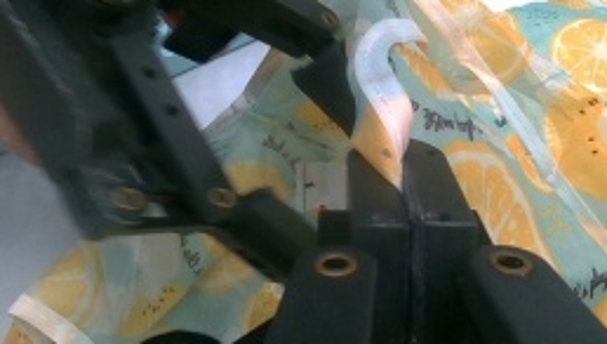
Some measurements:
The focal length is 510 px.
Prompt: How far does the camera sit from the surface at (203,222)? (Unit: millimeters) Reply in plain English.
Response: The camera sees the surface at (203,222) at a depth of 123 millimeters.

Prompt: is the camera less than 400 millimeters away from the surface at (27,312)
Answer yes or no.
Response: Yes.

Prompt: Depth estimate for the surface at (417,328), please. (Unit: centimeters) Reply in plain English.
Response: Seen from the camera, the surface at (417,328) lies at a depth of 8.0 centimeters.

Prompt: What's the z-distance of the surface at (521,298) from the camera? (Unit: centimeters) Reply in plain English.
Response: The surface at (521,298) sits 6.2 centimeters from the camera.

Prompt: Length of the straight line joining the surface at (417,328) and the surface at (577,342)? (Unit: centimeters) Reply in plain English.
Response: The real-world distance between the surface at (417,328) and the surface at (577,342) is approximately 2.9 centimeters.

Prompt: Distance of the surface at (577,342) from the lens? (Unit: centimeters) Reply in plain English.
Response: The surface at (577,342) appears at a camera distance of 5.4 centimeters.

